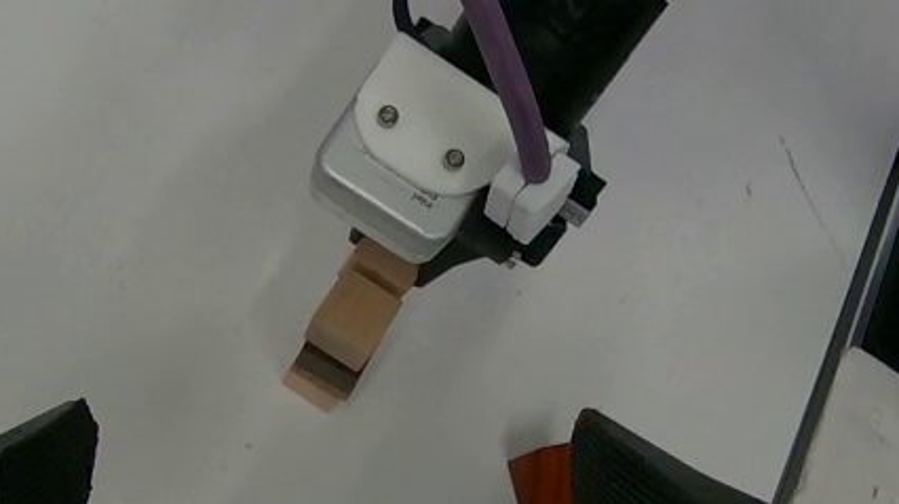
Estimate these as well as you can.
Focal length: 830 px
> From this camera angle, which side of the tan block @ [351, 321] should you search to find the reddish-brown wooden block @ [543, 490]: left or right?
Right
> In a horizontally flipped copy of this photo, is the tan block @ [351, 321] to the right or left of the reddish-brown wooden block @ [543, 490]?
Right
